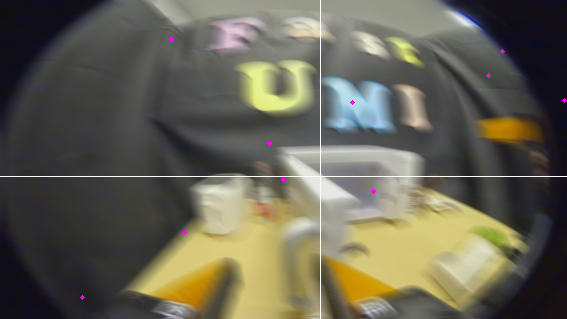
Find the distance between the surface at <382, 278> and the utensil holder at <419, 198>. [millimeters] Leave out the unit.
439
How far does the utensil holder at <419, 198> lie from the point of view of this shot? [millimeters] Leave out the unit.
573
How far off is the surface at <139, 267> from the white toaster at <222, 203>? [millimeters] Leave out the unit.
617
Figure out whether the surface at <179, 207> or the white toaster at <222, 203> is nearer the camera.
white toaster at <222, 203>
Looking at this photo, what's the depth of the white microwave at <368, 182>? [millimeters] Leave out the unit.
624
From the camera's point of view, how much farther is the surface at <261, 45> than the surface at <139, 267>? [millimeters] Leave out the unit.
376
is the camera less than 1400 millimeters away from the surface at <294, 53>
yep
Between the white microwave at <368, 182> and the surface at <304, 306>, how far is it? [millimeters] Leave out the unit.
537
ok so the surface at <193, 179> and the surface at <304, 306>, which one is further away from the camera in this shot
surface at <193, 179>
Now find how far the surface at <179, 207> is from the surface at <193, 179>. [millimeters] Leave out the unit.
232
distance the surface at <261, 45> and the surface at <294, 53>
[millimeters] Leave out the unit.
198
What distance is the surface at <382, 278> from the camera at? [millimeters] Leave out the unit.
290
